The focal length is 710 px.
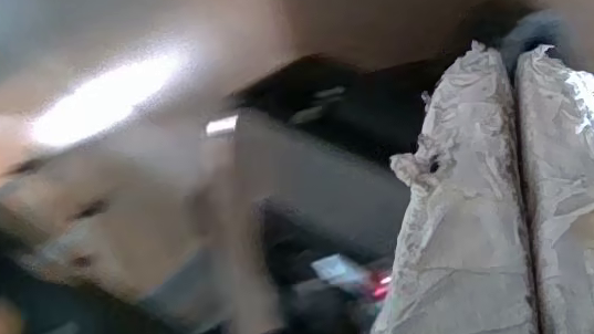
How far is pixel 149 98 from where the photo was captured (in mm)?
1299

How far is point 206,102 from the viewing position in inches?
45.35

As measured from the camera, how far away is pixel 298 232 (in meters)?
0.591

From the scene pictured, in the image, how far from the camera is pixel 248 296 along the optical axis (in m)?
0.698

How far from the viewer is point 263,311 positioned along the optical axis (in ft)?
2.314

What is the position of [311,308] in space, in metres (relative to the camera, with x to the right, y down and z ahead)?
(0.016, 0.129, 0.681)

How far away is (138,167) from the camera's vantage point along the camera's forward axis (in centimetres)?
155.8

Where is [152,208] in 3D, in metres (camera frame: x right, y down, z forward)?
(-0.304, 0.088, 1.677)

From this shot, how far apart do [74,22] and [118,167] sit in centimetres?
41.6

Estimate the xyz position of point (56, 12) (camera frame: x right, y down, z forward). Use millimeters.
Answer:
(-407, -272, 1345)

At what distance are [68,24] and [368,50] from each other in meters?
0.743

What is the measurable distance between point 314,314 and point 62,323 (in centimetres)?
21.4

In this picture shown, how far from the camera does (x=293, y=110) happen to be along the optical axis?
0.504 metres

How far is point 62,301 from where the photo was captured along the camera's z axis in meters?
0.569

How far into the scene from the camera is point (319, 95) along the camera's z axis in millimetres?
514

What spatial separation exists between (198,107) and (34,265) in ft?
2.005
